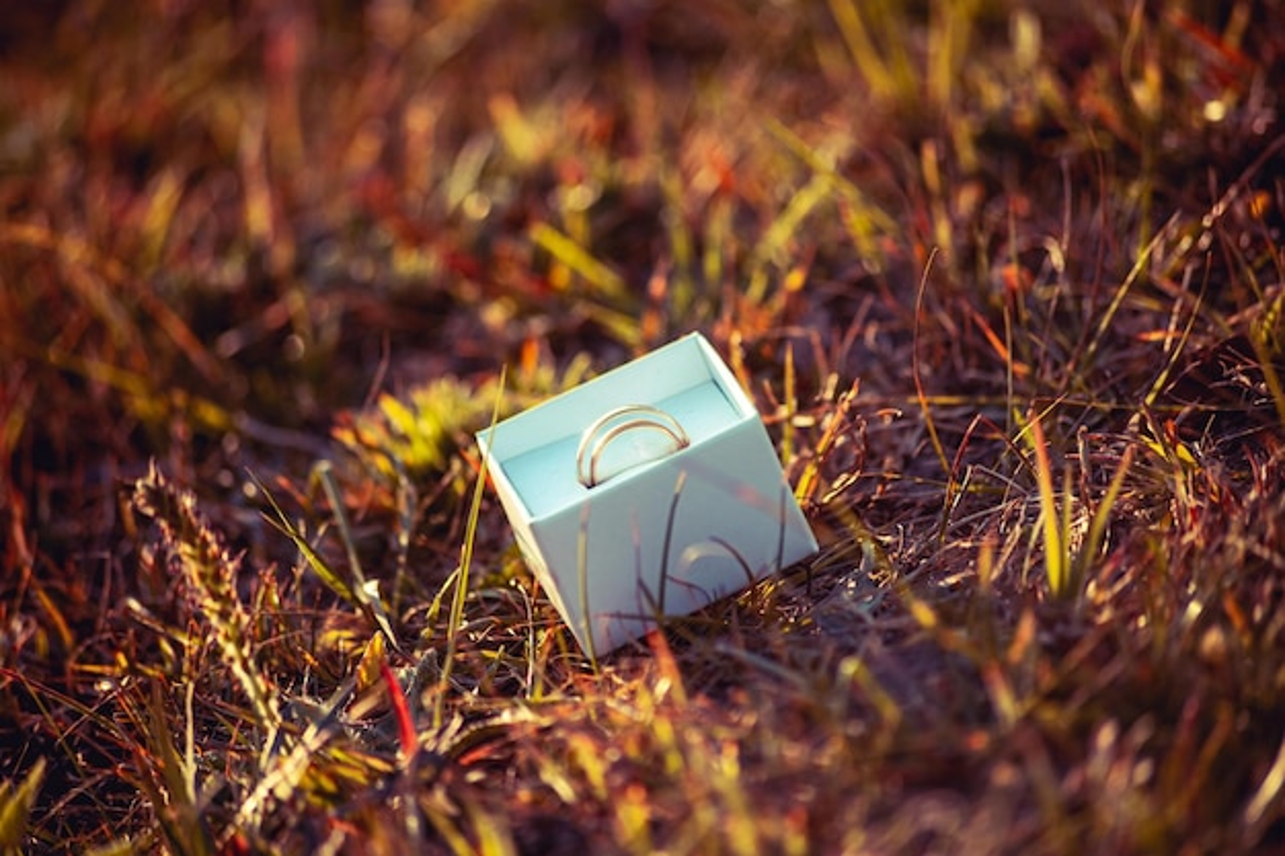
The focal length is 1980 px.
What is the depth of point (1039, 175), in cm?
48.7
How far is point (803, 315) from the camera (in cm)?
47.2
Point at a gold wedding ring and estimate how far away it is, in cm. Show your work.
Position in the image: (616, 430)
Edges: (575, 454), (670, 415)
Size in the image = √((670 − 575)² + (454 − 415)²) = 103 px
Real size ≈ 1.9 cm
Depth = focal length × real size ÷ size in the image = 1980 × 1.9 ÷ 103 = 36.5 cm
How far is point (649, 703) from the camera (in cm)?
33.8
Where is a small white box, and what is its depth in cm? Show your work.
Position in the image: (647, 495)
Edges: (508, 512), (779, 475)
Size in the image = √((779 − 508)² + (512 − 475)²) = 274 px
Real size ≈ 5.0 cm
Depth = focal length × real size ÷ size in the image = 1980 × 5.0 ÷ 274 = 36.1 cm
